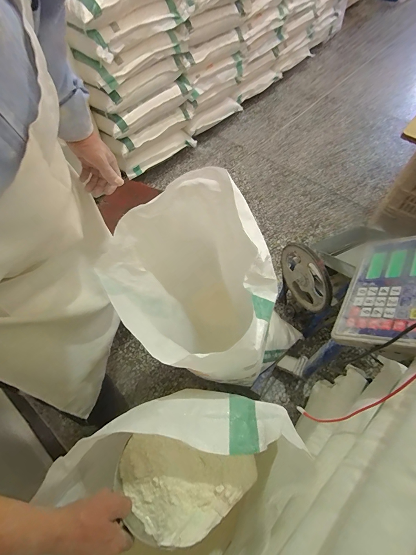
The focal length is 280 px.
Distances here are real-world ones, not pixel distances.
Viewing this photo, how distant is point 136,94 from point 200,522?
1.44m

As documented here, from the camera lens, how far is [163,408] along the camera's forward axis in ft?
1.36

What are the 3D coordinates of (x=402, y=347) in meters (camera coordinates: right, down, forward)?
(0.277, 0.100, 0.403)

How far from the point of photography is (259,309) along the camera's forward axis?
47.9cm

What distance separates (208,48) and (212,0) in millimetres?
168

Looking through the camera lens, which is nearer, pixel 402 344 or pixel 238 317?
pixel 402 344

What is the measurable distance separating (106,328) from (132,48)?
1.08 metres

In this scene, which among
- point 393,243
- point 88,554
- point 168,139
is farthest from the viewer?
point 168,139

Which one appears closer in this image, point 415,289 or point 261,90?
point 415,289

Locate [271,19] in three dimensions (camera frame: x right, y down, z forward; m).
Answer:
(0.373, -1.506, 1.652)

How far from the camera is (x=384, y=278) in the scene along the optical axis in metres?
0.50

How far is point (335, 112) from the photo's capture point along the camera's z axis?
1.83m

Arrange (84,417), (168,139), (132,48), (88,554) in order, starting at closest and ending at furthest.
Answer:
(88,554) < (84,417) < (132,48) < (168,139)

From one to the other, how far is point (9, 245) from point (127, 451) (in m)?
0.38

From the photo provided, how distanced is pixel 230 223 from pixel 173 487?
0.48 m

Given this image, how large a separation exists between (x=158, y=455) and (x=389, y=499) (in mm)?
316

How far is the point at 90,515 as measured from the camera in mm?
343

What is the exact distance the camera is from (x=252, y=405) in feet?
1.40

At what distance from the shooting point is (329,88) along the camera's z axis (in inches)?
76.98

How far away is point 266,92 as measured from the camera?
2009mm

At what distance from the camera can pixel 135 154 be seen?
137.7 centimetres

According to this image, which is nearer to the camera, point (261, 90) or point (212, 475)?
point (212, 475)

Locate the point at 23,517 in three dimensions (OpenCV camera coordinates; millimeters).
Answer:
(-197, 256, 302)
